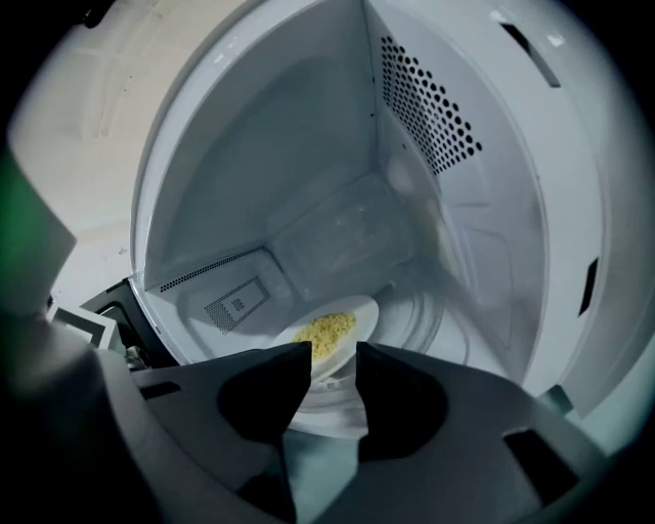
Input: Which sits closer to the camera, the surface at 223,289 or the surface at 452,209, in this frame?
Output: surface at 452,209
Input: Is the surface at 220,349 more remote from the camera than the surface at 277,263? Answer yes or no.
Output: no
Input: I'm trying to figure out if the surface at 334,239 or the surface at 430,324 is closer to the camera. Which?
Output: surface at 430,324
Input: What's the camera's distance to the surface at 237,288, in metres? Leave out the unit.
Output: 0.266
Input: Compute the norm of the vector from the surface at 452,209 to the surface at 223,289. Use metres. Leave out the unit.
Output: 0.310
